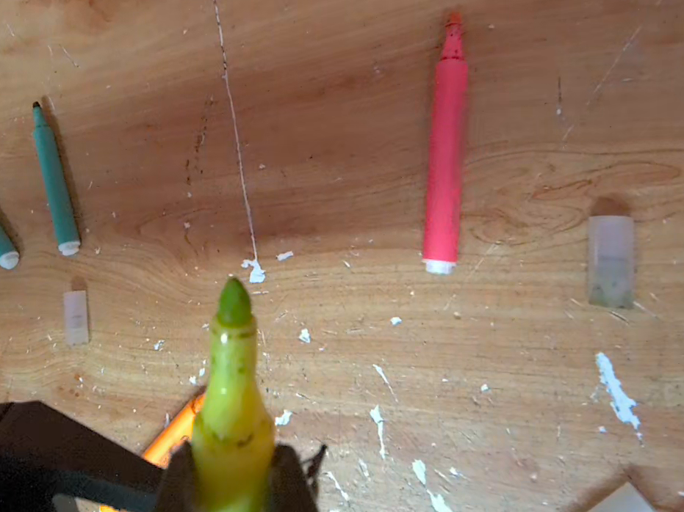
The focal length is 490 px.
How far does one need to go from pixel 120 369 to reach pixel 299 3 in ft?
0.829

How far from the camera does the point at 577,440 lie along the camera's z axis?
0.817 ft

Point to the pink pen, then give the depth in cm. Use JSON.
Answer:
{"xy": [444, 162], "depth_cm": 25.4}

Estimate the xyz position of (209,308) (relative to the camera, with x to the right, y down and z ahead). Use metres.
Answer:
(-0.084, 0.031, 0.302)

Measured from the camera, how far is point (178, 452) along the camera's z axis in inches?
3.55

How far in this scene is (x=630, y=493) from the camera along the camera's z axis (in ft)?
0.783

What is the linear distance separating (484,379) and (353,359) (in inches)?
2.45

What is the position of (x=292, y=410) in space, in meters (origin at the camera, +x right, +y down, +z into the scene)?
(-0.030, 0.079, 0.286)

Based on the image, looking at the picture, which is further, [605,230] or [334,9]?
[334,9]

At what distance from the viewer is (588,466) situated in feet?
0.813

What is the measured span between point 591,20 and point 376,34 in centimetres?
9.9

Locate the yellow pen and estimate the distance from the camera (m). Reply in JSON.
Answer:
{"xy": [233, 375], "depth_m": 0.082}

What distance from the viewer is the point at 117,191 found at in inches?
12.83

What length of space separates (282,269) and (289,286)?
0.010m

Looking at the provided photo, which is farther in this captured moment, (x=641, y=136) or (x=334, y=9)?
(x=334, y=9)

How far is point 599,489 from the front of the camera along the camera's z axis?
247 millimetres

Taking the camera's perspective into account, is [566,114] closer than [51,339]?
Yes

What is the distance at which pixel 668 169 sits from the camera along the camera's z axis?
0.787 ft

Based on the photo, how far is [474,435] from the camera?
260mm
